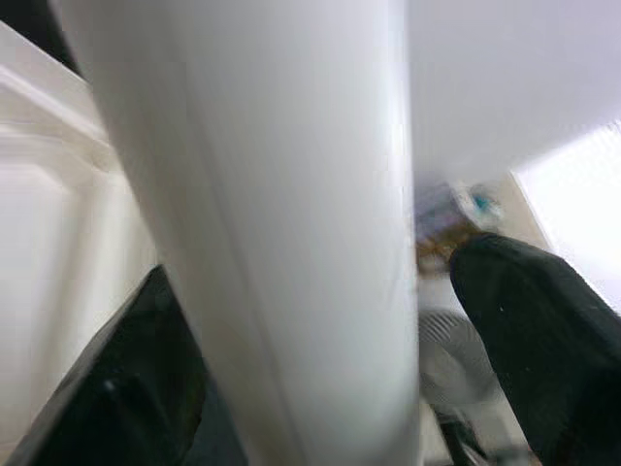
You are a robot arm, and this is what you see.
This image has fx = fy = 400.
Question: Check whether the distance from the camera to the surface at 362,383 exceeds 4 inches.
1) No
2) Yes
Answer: 1

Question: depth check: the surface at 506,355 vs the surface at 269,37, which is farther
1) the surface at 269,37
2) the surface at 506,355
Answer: 2

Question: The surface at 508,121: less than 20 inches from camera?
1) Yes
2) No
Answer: 2

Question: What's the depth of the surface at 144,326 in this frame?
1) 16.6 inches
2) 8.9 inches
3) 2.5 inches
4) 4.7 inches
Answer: 3

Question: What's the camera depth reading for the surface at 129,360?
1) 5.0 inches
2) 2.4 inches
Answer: 2

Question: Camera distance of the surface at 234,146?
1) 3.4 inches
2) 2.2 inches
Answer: 2

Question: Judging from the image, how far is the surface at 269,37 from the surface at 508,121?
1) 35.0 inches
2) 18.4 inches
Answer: 1

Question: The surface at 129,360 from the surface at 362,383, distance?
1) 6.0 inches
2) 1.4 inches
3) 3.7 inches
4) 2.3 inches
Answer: 2

